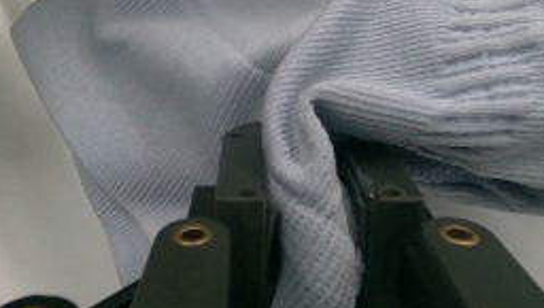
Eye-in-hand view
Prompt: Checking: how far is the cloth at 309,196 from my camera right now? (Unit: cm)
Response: 8 cm

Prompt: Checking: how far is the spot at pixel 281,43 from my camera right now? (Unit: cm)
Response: 10 cm

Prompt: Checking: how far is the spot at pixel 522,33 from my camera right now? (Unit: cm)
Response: 8 cm

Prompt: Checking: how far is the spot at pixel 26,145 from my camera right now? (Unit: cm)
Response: 20 cm

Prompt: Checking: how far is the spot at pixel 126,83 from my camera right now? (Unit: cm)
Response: 11 cm

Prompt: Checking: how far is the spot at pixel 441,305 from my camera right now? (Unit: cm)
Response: 6 cm

